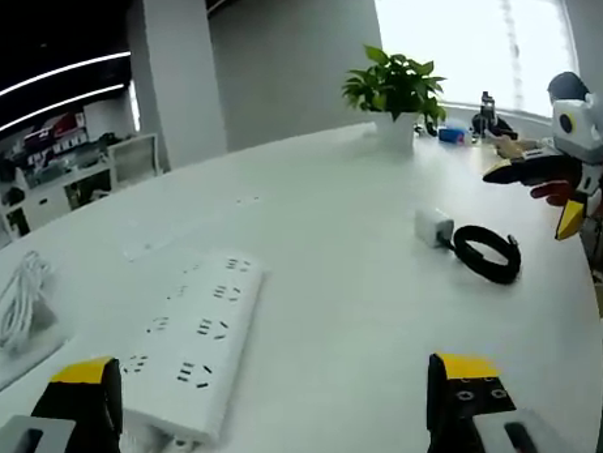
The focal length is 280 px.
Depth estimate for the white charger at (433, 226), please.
0.312m, roughly.

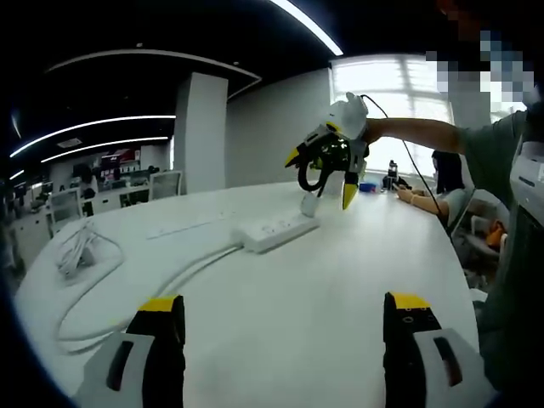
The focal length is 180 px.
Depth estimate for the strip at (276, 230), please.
0.324m, roughly.

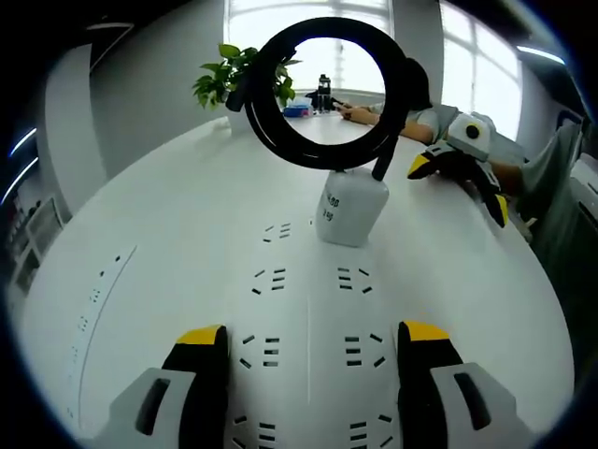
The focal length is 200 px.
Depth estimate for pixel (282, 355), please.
0.078m, roughly.

